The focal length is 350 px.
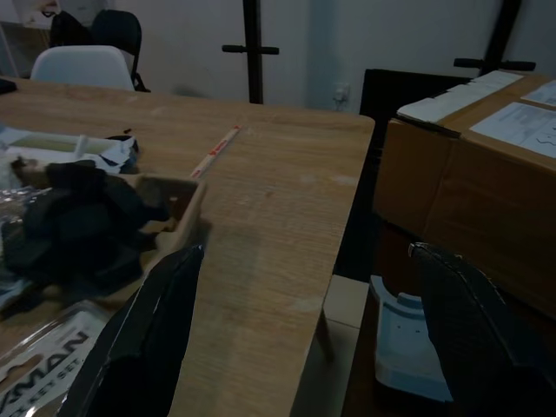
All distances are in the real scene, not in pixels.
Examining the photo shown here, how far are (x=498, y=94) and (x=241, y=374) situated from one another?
36.7cm

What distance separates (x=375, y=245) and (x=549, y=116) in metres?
0.195

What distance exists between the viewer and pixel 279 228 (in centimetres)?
35.7

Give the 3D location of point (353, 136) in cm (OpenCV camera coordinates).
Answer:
(12.0, -10.7, 53.2)

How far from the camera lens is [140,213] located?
0.281m

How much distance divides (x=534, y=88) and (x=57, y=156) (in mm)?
534

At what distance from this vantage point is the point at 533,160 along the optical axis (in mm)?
253

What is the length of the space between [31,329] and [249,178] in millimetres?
263

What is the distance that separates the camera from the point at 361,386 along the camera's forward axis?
0.796 ft

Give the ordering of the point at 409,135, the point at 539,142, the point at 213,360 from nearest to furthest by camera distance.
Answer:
the point at 213,360 < the point at 539,142 < the point at 409,135

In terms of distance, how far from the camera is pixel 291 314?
0.270 meters

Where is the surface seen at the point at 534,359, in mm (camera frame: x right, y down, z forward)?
(47, 27, 63)

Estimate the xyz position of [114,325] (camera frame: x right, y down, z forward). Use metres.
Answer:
(-0.032, 0.024, 0.072)

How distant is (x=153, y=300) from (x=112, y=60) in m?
1.028

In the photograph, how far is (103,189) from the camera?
260 millimetres

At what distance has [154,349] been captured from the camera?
2.80 inches

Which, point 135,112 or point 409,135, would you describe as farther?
point 135,112

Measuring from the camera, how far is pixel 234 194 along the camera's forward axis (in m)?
0.409

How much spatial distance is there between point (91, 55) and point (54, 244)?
2.953ft

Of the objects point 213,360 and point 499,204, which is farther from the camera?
point 499,204

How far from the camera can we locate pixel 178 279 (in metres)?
0.087

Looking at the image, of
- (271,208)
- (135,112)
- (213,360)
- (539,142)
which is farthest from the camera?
(135,112)

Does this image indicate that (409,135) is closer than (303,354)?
No
